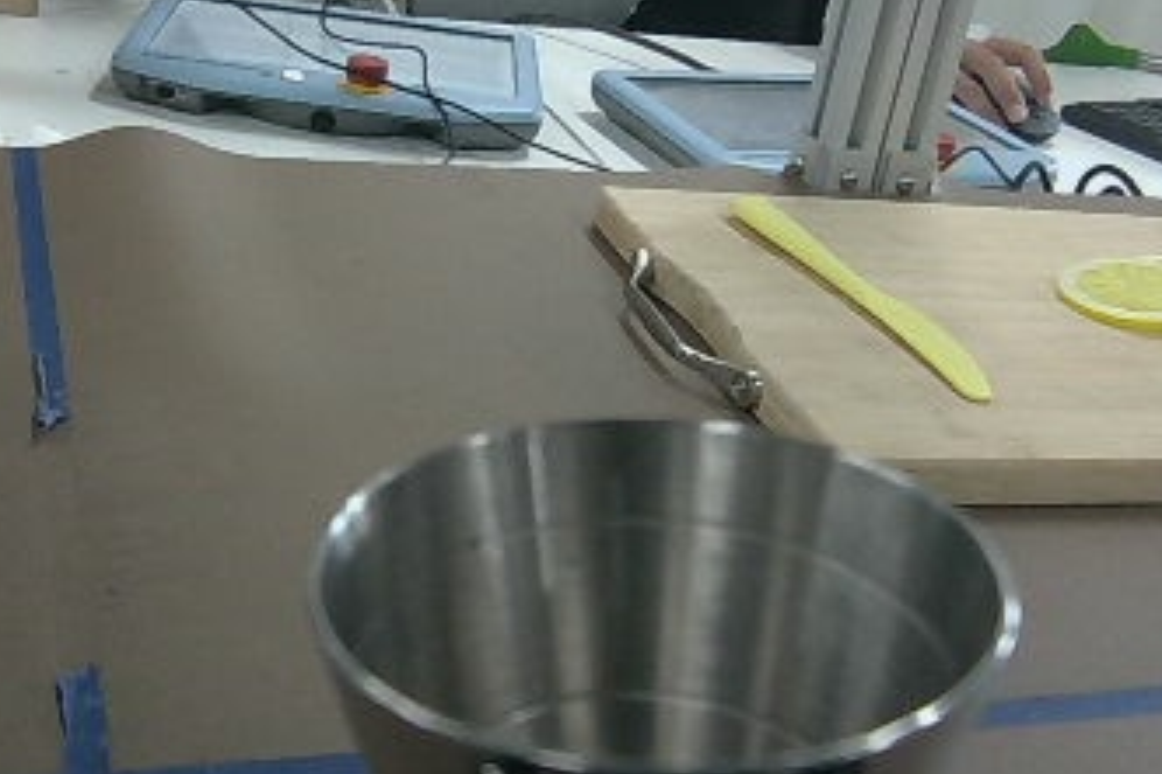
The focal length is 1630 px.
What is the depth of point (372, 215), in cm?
67.8
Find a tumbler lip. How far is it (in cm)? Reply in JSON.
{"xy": [841, 751], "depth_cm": 17.0}
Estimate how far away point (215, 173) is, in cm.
69.7
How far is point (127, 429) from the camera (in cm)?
48.5
